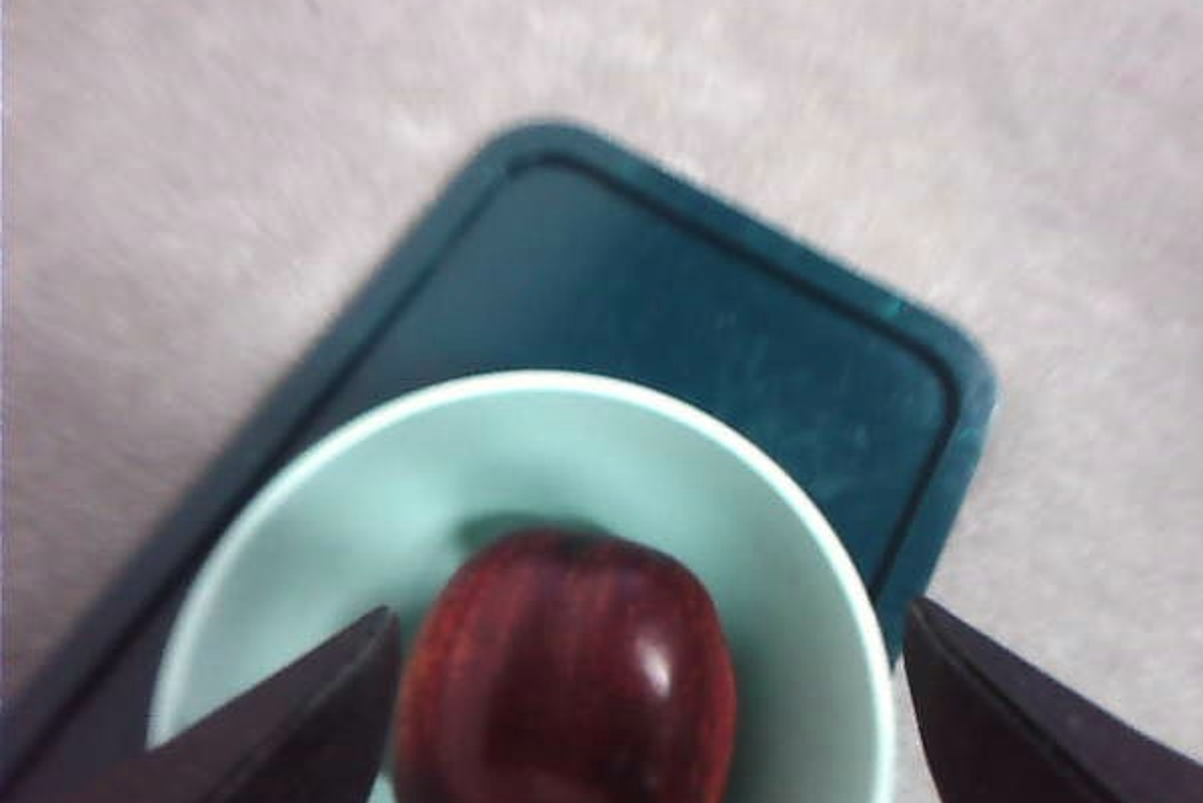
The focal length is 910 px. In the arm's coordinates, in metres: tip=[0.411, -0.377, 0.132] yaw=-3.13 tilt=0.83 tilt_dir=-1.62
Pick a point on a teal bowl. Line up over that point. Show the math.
Teal bowl: pixel (801, 589)
Spot straight below the gripper: (647, 688)
Offset right in the image ≈ 0.031 m
Offset up in the image ≈ 0.022 m
Image right, in the arm's axes = (cos(yaw), sin(yaw)) = (cos(-3.13), sin(-3.13)) = (-1.000, -0.012)
Image up, in the arm's axes = (-sin(yaw), cos(yaw)) = (0.012, -1.000)
Move = offset right × image right + offset up × image up = 0.031 × (-1.000, -0.012) + 0.022 × (0.012, -1.000) = (-0.031, -0.022) m
New position = tip + move = (0.411, -0.377) + (-0.031, -0.022) = (0.380, -0.399) m
Length of the move = √((-0.031)² + (-0.022)²) = 0.038 m
Lined up before the move (within 0.02 m)? 0.038 ≥ 0.02, so no
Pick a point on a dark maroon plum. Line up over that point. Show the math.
Dark maroon plum: pixel (565, 703)
Spot straight below the gripper: (647, 688)
Offset right in the image ≈ -0.015 m
Offset up in the image ≈ -0.003 m
Image right, in the arm's axes = (cos(yaw), sin(yaw)) = (cos(-3.13), sin(-3.13)) = (-1.000, -0.012)
Image up, in the arm's axes = (-sin(yaw), cos(yaw)) = (0.012, -1.000)
Move = offset right × image right + offset up × image up = -0.015 × (-1.000, -0.012) + (-0.003) × (0.012, -1.000) = (0.015, 0.003) m
New position = tip + move = (0.411, -0.377) + (0.015, 0.003) = (0.426, -0.374) m
Length of the move = √(0.015² + 0.003²) = 0.015 m
Lined up before the move (within 0.02 m)? 0.015 < 0.02, so yes
